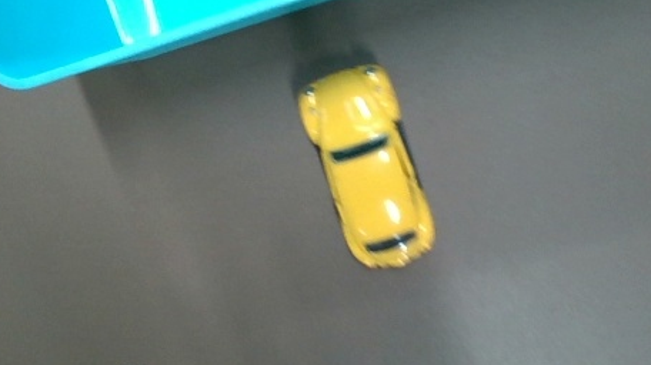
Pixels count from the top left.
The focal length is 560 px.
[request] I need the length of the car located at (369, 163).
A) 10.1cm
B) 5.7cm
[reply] A
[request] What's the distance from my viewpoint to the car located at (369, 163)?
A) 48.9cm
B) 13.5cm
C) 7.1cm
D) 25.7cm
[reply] D
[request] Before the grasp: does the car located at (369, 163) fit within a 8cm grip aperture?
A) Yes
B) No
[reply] A
